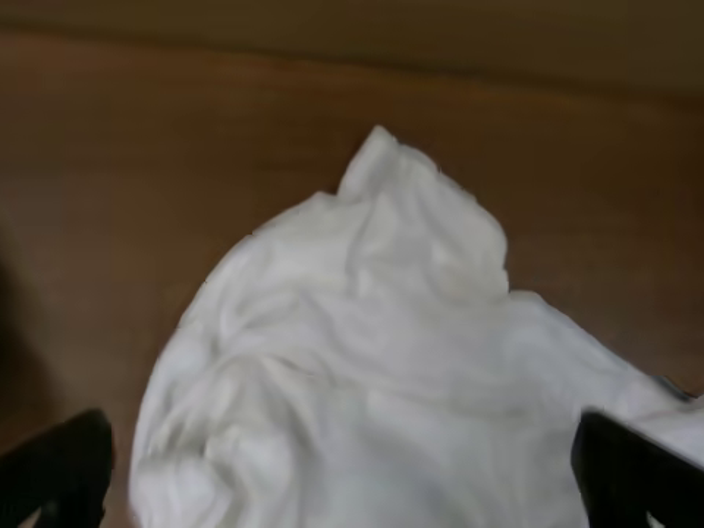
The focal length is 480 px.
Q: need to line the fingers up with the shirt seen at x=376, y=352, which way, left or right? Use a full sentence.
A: From the hand's current position, the shirt seen at x=376, y=352 is to the right.
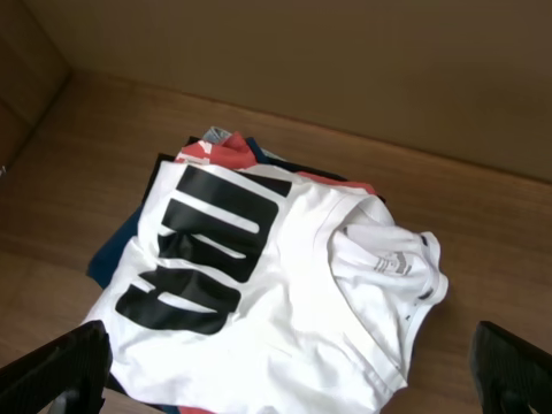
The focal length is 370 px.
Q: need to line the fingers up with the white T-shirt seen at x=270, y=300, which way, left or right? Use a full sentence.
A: From the hand's current position, the white T-shirt seen at x=270, y=300 is to the left.
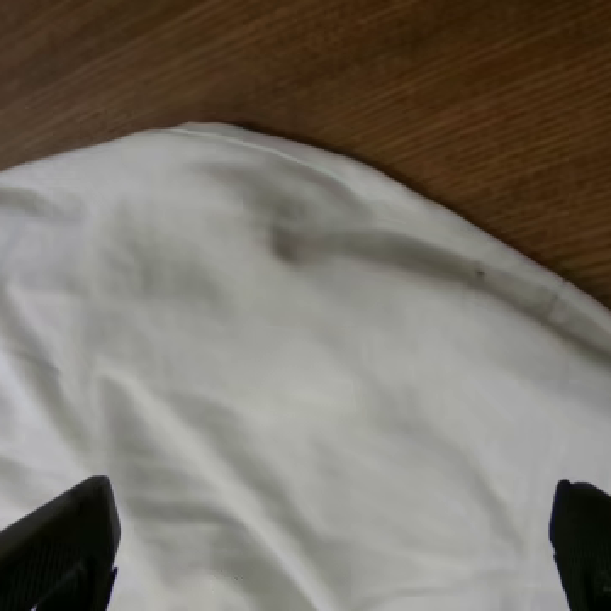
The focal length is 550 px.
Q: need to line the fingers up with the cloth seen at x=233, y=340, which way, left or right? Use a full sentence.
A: From the hand's current position, the cloth seen at x=233, y=340 is to the left.
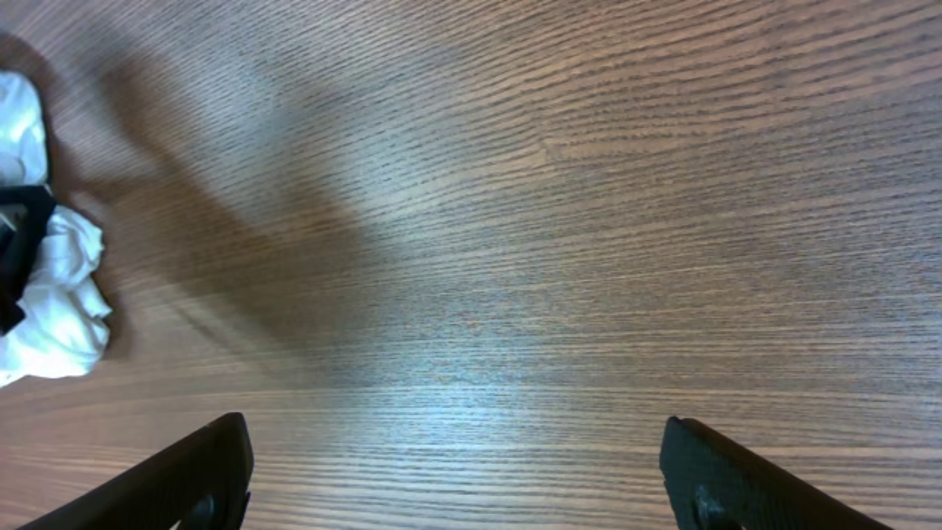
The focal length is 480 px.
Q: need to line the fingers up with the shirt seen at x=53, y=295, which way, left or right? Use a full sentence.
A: From the hand's current position, the shirt seen at x=53, y=295 is to the left.
